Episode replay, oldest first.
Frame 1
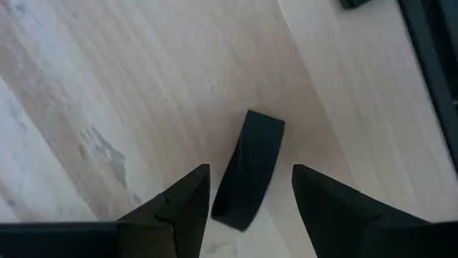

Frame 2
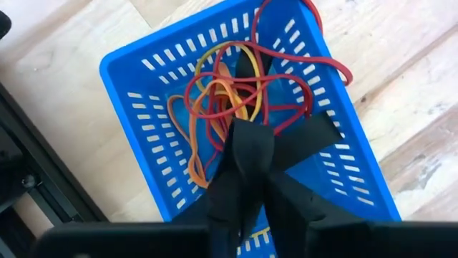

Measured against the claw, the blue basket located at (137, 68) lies left.
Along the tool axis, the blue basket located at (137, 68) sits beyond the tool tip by 4 cm.
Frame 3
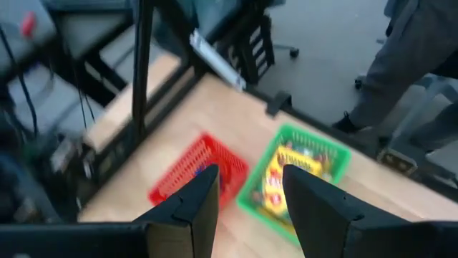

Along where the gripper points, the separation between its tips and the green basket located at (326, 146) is 22 cm.
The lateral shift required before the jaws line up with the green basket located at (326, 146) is 13 cm to the right.
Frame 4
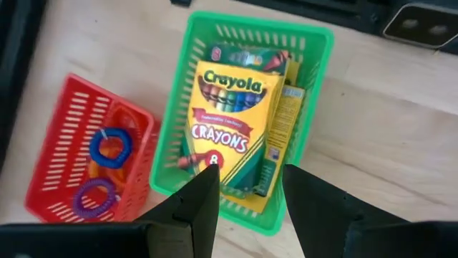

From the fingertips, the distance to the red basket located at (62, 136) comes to 23 cm.
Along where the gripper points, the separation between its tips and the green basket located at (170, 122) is 8 cm.
